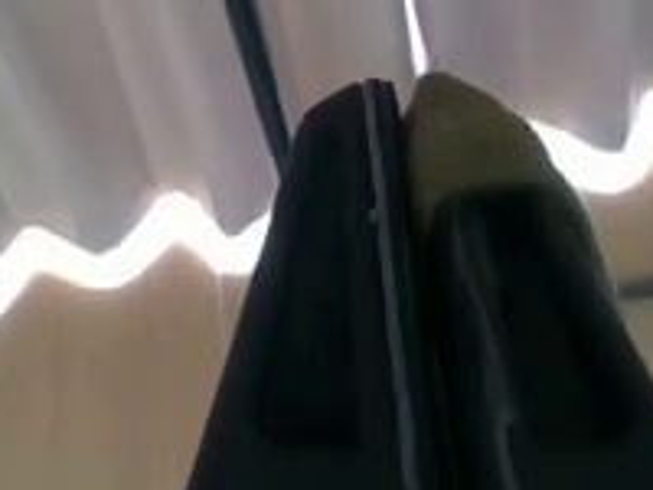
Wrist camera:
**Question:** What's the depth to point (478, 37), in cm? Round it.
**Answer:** 110

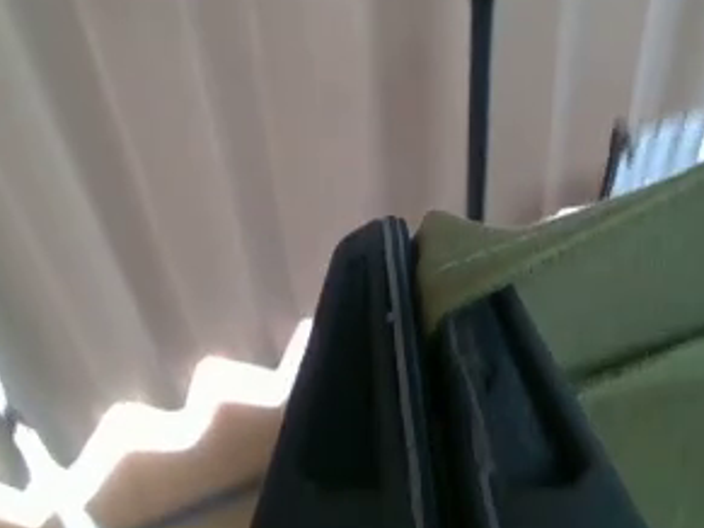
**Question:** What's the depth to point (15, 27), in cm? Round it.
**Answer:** 83

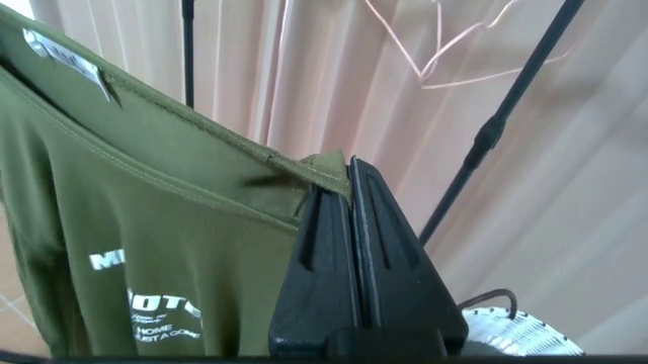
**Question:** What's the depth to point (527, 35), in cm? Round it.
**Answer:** 68

